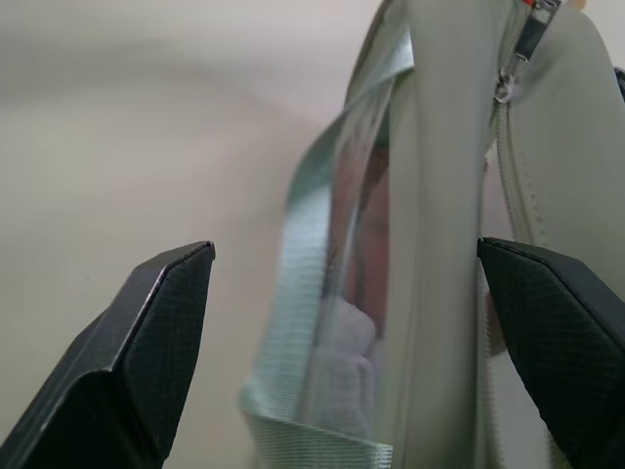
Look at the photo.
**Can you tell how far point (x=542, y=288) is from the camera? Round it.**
3 inches.

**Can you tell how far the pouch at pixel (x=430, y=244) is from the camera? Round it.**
4 inches.

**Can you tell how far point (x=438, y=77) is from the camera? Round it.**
4 inches.

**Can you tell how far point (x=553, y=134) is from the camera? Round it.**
4 inches.

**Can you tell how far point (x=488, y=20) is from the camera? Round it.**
4 inches.

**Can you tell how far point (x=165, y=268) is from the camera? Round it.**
3 inches.

